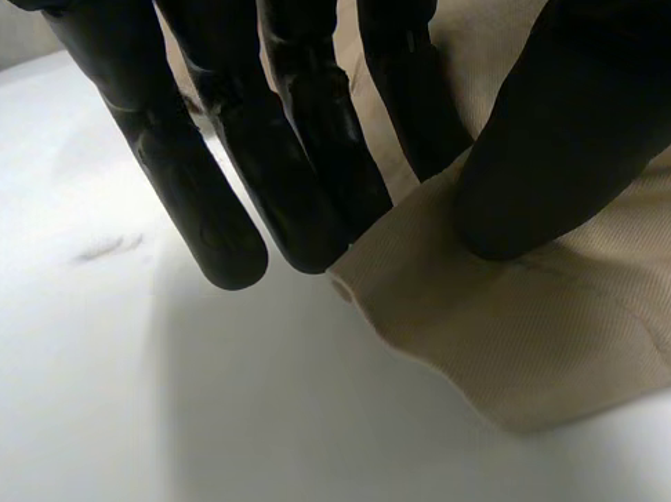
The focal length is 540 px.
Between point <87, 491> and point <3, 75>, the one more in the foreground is point <87, 491>.
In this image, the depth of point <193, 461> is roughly 132 mm.
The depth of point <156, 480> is 130 mm.
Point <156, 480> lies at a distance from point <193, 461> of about 9 mm.
